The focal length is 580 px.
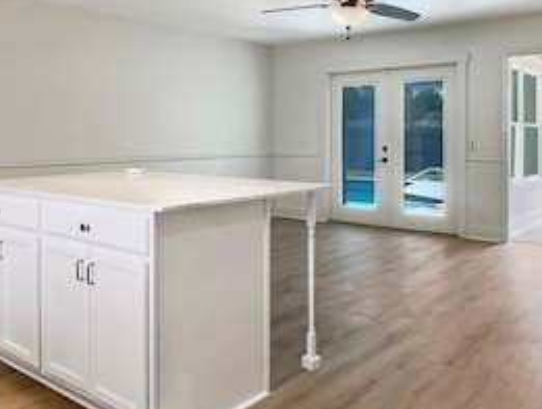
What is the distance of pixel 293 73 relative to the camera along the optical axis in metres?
8.22

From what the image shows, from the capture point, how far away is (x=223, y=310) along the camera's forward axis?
8.35 ft

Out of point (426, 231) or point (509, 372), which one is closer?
point (509, 372)

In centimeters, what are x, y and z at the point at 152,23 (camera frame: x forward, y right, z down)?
(662, -139, -214)

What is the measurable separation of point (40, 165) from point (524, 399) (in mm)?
4749

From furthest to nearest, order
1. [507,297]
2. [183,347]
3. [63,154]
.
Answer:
[63,154]
[507,297]
[183,347]

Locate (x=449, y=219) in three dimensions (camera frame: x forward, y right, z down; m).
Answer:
(6.96, 2.16, 0.15)

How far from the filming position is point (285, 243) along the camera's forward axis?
6384 mm

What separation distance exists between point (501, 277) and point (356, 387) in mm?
2619

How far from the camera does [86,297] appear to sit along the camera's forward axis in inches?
100

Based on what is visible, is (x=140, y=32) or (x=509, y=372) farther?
(x=140, y=32)

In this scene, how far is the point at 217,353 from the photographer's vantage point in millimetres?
2536

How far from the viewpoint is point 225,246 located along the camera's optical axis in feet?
8.27

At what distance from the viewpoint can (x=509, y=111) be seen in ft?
21.2

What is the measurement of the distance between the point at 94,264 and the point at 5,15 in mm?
3864

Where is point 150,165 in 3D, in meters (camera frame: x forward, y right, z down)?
(6.90, -1.44, -0.50)

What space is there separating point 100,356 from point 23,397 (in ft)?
1.92

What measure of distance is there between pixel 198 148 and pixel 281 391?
16.5 ft

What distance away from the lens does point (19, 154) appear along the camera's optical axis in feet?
18.2

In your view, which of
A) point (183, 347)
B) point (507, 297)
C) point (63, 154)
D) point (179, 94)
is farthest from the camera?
point (179, 94)

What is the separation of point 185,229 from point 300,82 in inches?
243

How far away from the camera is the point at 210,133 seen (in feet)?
25.0

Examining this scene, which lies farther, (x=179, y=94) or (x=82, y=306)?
(x=179, y=94)
